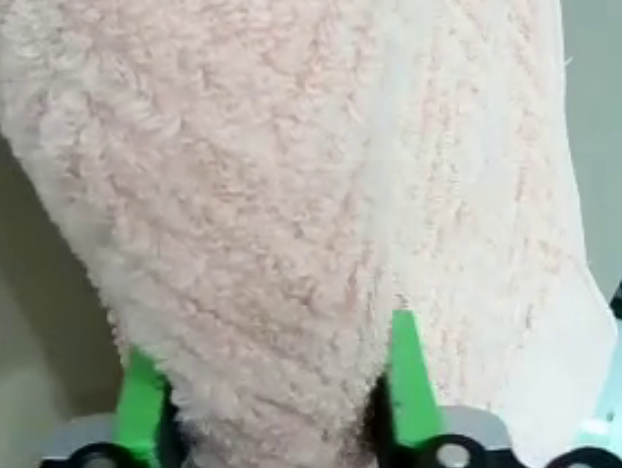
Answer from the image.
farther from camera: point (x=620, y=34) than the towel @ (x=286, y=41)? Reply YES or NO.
YES
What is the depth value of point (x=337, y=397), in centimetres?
about 12.9 cm
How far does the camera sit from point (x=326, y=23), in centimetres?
about 11.2 cm
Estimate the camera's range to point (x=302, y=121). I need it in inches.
about 4.5 in
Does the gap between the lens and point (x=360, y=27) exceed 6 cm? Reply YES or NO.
YES
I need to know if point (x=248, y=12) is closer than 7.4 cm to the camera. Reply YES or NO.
NO
